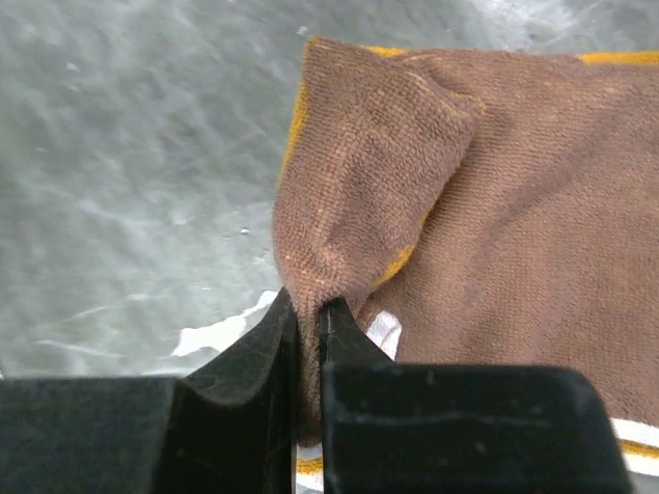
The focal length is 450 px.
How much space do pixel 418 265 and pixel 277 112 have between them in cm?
9.1

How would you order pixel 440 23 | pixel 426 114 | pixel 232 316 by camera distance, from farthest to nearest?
pixel 232 316 > pixel 440 23 > pixel 426 114

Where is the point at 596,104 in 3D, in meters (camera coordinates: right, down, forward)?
(0.079, -0.043, 0.132)

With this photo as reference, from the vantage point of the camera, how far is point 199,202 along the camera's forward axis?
0.203 metres

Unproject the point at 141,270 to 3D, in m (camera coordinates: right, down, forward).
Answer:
(-0.088, 0.011, 0.212)

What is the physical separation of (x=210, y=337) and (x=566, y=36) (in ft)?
0.610

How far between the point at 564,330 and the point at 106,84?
224 mm

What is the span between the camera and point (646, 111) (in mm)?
134

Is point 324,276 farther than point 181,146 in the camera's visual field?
No

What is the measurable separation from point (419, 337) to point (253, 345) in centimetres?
7.8

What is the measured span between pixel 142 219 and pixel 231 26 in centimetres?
9.6

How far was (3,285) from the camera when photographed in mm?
236

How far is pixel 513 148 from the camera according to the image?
138mm

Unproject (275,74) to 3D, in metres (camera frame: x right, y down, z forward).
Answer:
(-0.023, -0.074, 0.192)

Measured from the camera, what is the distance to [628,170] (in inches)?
5.50

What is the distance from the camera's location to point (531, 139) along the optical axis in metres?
0.136

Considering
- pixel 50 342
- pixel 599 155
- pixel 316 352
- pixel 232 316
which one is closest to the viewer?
pixel 316 352

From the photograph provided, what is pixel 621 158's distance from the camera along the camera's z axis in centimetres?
13.9

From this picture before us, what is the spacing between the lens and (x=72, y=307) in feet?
0.733

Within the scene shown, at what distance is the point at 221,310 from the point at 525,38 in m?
0.164

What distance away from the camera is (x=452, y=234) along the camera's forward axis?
0.481ft

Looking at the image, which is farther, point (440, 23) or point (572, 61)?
point (440, 23)

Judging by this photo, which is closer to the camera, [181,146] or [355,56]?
[355,56]
